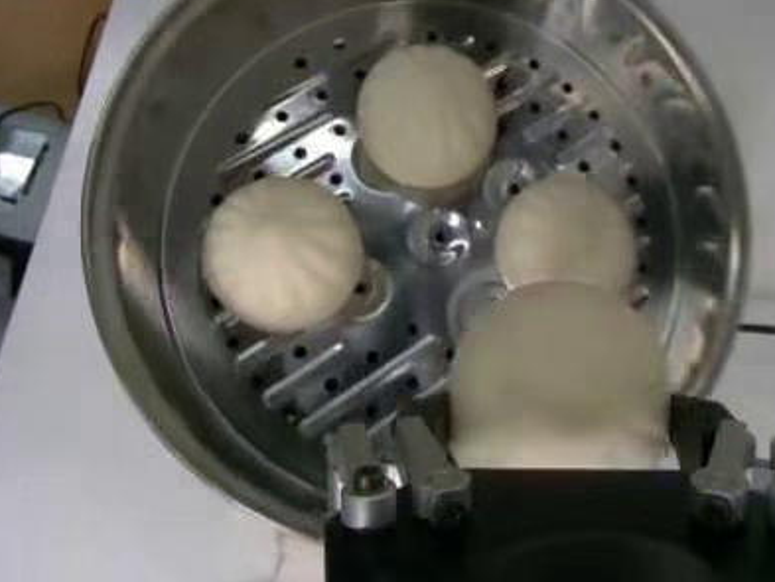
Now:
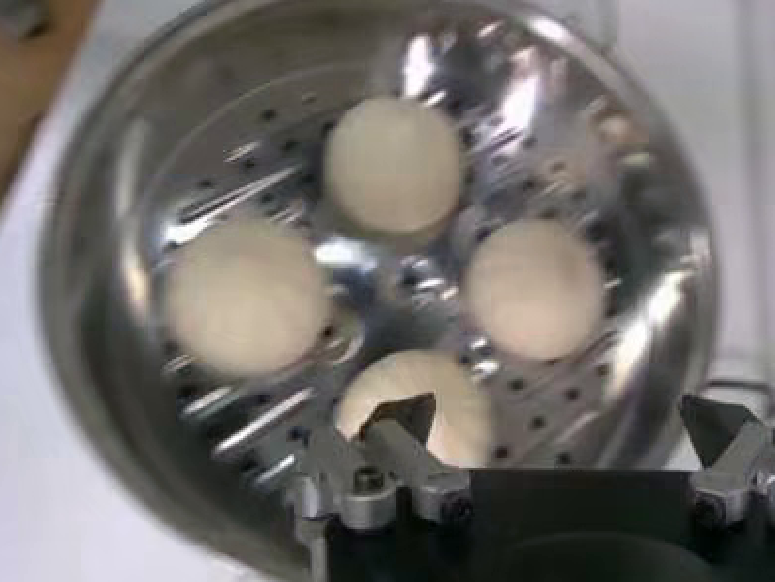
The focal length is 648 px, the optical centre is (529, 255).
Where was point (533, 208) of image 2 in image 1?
[567, 160]
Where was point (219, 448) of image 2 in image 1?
[264, 396]
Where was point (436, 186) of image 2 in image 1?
[466, 144]
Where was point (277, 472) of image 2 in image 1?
[315, 419]
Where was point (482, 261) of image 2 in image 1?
[509, 221]
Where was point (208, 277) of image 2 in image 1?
[242, 242]
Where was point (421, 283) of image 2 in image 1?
[451, 239]
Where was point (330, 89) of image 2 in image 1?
[361, 33]
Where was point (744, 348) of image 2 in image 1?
out of view
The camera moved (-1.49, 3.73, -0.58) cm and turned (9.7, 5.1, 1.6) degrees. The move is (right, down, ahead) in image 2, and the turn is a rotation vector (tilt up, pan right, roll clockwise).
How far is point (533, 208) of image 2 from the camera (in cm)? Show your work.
Same point in image 1: (567, 160)
Lens distortion: small
Corrected for the turn = (567, 160) rotated by (-9.7, -5.1, -1.6) degrees = (508, 270)
Shift in y = 270 − 208 = 62 px
Pixels from centre = 270 − 255 = 15 px
Depth = (focal length × move down − pixels from centre × move ahead) ÷ shift = (648 × 3.73 − 15 × (-0.58)) ÷ 62 = (2417.04 − (-8.7)) ÷ 62 = 2425.74 ÷ 62 = 39.1 cm
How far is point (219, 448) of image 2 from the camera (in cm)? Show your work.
Same point in image 1: (264, 396)
Lens distortion: small
Corrected for the turn = (264, 396) rotated by (-9.7, -5.1, -1.6) degrees = (183, 535)
Shift in y = 535 − 448 = 87 px
Pixels from centre = 535 − 255 = 280 px
Depth = (focal length × move down − pixels from centre × move ahead) ÷ shift = (648 × 3.73 − 280 × (-0.58)) ÷ 87 = (2417.04 − (-162.4)) ÷ 87 = 2579.44 ÷ 87 = 29.6 cm
